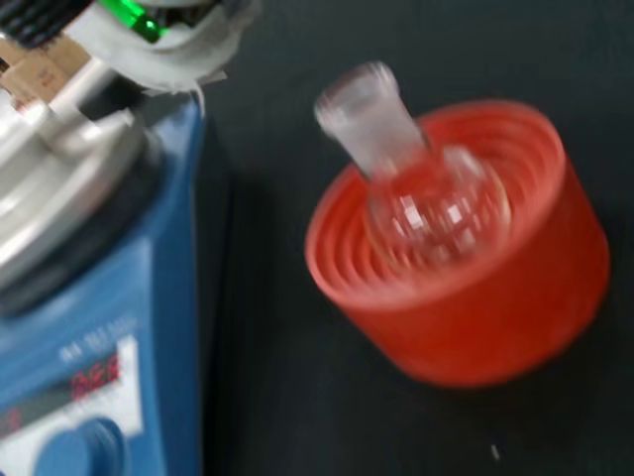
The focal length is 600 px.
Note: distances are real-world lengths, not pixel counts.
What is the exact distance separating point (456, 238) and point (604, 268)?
5.2 cm

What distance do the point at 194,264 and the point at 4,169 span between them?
0.104 m

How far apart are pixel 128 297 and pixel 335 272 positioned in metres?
0.099

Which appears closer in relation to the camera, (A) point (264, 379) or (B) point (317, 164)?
(A) point (264, 379)

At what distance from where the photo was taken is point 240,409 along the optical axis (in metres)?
0.261

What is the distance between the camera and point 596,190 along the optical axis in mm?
234

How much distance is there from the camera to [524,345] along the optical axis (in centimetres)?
19.1

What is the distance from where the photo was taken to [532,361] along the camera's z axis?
196 millimetres

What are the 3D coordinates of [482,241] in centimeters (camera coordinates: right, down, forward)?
(5.2, 0.1, 19.5)

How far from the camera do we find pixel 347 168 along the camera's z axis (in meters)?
0.346

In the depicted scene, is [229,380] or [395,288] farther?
[229,380]

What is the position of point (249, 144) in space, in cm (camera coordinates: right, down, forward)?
(-5.2, -7.0, 44.5)

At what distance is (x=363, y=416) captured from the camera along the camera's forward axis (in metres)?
0.222

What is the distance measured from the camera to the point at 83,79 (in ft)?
0.986

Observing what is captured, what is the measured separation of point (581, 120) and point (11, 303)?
28.3cm

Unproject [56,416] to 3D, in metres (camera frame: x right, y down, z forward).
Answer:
(-0.108, 0.073, 0.252)

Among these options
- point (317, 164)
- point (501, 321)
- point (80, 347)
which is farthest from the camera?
point (317, 164)

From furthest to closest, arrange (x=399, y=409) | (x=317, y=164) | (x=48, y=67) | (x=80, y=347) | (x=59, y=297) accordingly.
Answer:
(x=48, y=67) > (x=317, y=164) > (x=59, y=297) > (x=80, y=347) > (x=399, y=409)

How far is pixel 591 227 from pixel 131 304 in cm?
18.1

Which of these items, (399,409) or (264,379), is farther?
(264,379)

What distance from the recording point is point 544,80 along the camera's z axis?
29.9cm

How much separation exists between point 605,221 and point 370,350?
100 mm

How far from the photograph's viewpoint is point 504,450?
18.4 centimetres
